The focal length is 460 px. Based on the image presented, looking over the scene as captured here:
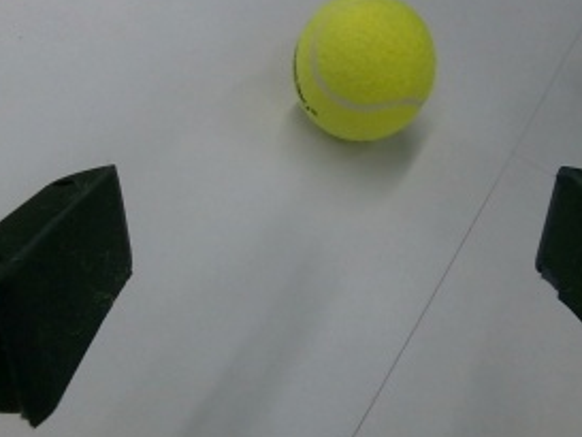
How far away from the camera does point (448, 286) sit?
199 millimetres

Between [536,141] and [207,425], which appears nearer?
[207,425]

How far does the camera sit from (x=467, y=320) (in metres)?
0.191

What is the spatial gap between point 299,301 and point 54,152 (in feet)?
0.435

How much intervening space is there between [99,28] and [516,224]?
24.9 cm

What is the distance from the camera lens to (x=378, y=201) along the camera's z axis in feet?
0.720

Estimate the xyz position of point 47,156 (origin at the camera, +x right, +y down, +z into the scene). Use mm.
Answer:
(-111, -28, 214)

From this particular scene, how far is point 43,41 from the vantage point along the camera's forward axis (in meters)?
0.256

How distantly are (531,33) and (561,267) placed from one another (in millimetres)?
290

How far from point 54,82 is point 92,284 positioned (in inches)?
7.74

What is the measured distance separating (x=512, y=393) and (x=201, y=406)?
0.119 metres

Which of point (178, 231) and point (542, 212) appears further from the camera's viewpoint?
point (542, 212)

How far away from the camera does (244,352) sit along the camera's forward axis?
0.570 feet

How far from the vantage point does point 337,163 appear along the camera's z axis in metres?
0.230

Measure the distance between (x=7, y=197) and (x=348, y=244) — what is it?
148 millimetres

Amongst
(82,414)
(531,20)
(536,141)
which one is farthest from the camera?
(531,20)

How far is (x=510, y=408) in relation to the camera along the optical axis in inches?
6.82

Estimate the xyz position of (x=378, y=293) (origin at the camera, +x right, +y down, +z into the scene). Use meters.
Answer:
(0.037, 0.032, 0.194)

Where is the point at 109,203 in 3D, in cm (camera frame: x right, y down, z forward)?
(-3.5, -0.3, 9.0)

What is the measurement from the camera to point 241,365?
6.73 inches

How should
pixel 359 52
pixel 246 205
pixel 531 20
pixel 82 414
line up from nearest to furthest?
pixel 82 414
pixel 359 52
pixel 246 205
pixel 531 20

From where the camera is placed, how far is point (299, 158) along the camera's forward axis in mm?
228

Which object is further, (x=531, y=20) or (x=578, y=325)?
(x=531, y=20)
